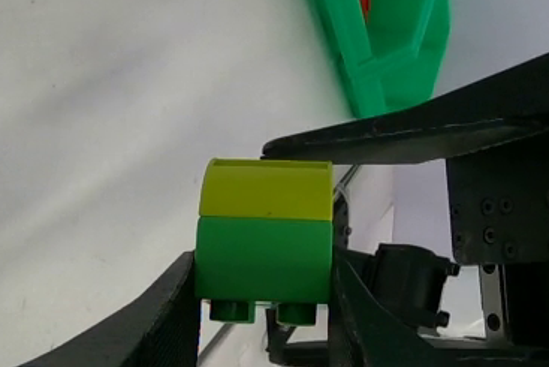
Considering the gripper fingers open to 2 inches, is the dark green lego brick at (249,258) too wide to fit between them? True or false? False.
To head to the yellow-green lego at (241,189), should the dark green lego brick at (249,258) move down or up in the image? Up.
